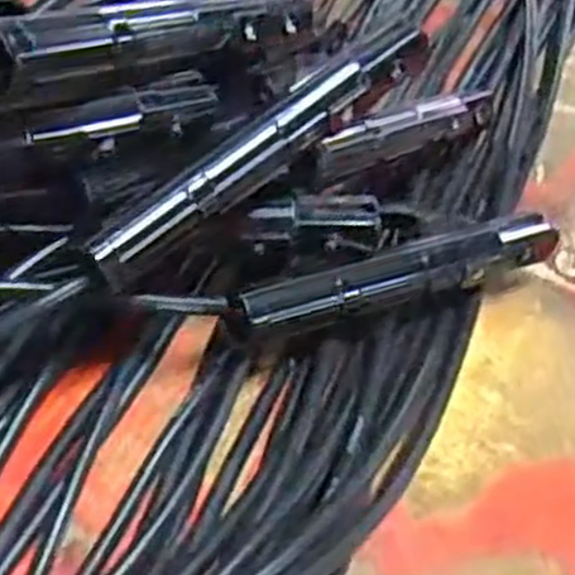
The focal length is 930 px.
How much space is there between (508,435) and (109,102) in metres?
0.25

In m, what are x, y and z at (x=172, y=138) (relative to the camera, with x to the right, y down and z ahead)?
(-0.051, -0.065, 0.404)

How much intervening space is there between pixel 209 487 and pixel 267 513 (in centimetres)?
3.7

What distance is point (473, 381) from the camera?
49.5 cm

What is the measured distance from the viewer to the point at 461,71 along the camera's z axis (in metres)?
0.66

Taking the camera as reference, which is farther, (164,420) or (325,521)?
(164,420)

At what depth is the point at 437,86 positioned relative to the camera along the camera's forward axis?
25.73 inches

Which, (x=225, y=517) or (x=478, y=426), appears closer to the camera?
(x=225, y=517)

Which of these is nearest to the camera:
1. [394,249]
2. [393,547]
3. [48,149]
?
[48,149]

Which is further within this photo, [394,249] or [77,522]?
[394,249]

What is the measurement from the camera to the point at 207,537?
391mm

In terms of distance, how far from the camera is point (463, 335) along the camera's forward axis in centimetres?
49.0

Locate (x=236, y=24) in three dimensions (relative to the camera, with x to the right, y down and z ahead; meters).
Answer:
(-0.024, -0.120, 0.428)

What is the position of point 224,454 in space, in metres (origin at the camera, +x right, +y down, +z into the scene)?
(-0.030, 0.078, 0.429)

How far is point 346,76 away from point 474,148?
0.593ft

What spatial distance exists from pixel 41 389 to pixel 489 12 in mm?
459

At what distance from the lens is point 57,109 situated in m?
0.36

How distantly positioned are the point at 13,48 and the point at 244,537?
213 millimetres

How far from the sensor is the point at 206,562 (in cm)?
37.4

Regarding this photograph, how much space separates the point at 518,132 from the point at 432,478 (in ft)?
0.86

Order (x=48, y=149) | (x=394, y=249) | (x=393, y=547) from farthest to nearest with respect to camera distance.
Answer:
(x=394, y=249), (x=393, y=547), (x=48, y=149)

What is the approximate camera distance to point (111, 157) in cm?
38.7

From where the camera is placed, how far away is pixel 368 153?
510 millimetres
